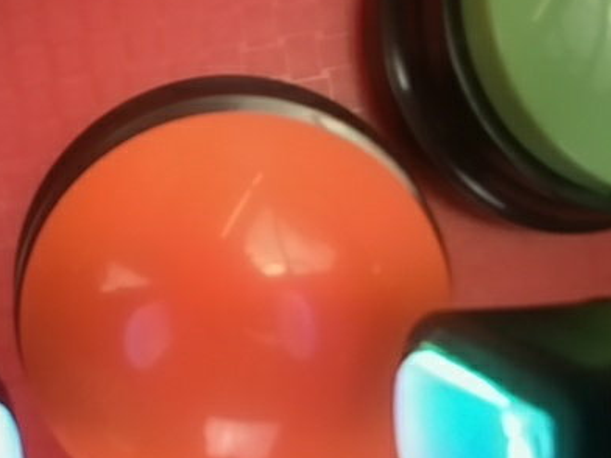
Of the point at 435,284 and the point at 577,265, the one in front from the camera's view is the point at 435,284.
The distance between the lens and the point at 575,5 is 0.08 meters.
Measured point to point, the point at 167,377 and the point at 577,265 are 0.10 meters apart.
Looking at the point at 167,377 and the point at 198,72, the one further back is the point at 198,72.
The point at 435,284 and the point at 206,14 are 0.07 meters apart.
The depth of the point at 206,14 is 0.10 meters.
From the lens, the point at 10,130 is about 0.10 meters away.
